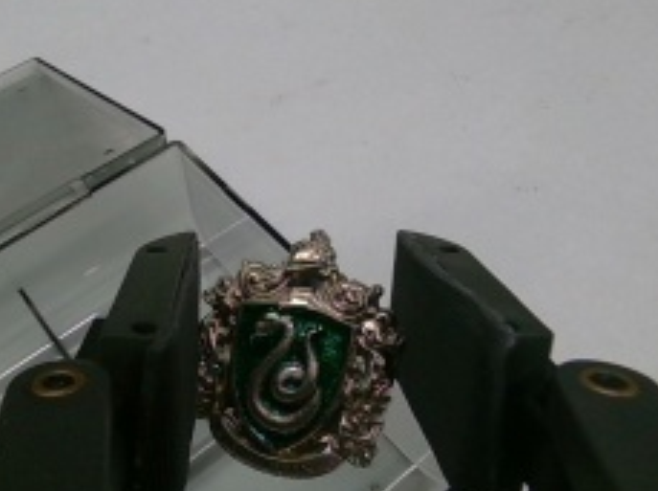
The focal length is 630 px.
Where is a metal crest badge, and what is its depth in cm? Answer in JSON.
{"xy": [300, 340], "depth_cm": 8.8}
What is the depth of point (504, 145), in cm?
23.9
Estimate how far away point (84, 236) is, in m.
0.22
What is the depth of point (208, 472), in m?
0.18
